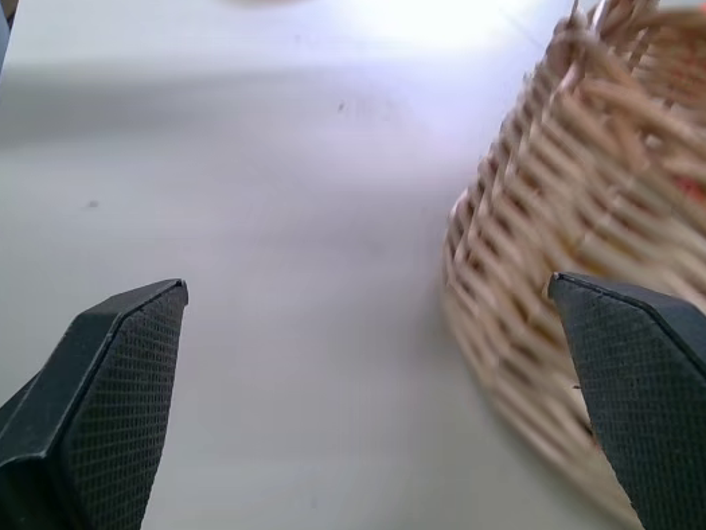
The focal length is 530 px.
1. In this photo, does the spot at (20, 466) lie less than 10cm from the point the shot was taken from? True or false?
True.
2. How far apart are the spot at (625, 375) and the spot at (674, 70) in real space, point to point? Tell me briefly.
~22cm
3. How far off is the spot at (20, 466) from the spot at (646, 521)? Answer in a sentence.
My estimate is 8cm.
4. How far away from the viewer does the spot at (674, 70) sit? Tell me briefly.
Somewhere near 24cm.
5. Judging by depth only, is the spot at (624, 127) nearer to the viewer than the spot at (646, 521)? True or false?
False.
